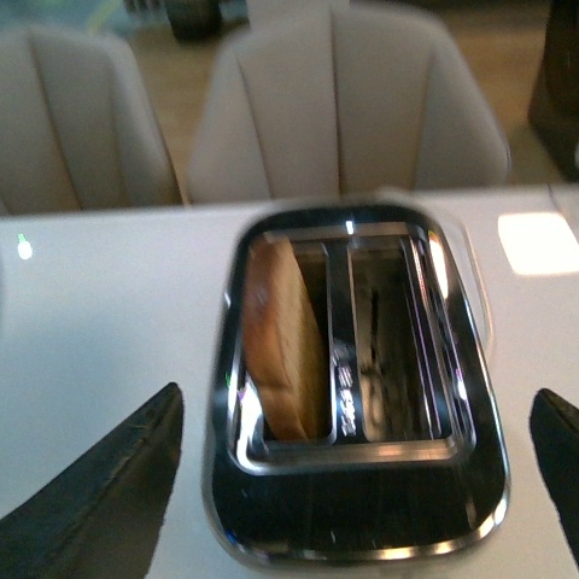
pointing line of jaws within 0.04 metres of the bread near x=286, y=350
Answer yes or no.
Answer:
No
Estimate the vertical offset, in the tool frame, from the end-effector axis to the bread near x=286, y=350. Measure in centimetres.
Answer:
Down by 7.3 centimetres
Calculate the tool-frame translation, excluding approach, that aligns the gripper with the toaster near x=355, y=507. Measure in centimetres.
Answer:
Right by 0.9 centimetres, down by 11.8 centimetres
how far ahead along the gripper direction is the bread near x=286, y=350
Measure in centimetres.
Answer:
11.6 centimetres
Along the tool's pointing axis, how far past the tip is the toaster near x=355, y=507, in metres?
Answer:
0.061 metres
